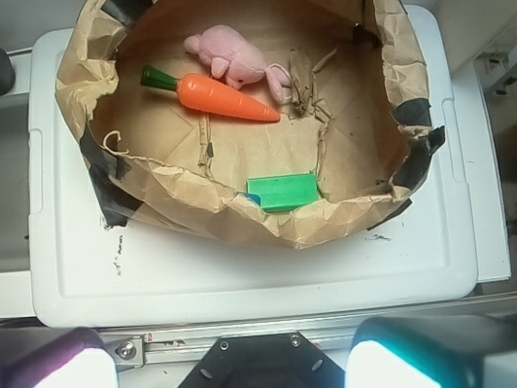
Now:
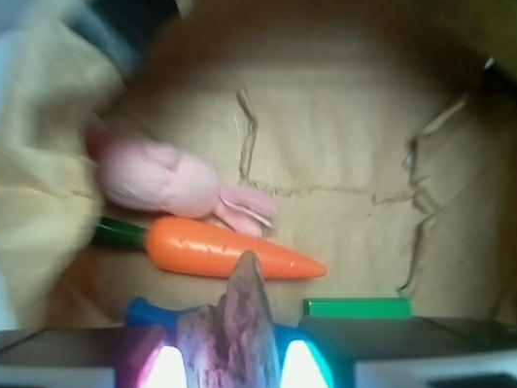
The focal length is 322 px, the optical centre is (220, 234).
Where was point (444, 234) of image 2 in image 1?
[337, 134]
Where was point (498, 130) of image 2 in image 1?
[369, 66]
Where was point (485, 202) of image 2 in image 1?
[364, 112]
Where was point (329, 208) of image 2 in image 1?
[260, 125]
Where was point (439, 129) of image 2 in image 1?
[327, 70]
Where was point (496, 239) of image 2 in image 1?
[375, 135]
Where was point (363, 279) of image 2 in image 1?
[287, 167]
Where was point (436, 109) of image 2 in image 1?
[324, 58]
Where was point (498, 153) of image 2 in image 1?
[370, 80]
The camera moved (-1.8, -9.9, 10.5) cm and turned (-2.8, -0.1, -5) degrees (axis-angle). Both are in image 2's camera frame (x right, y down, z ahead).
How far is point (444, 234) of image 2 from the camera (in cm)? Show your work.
In image 1: (337, 134)
Lens distortion: too large to triangulate
Estimated depth ≈ 19.2 cm
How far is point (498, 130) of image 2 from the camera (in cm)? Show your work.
In image 1: (369, 66)
Lens distortion: too large to triangulate
Estimated depth ≈ 19.0 cm
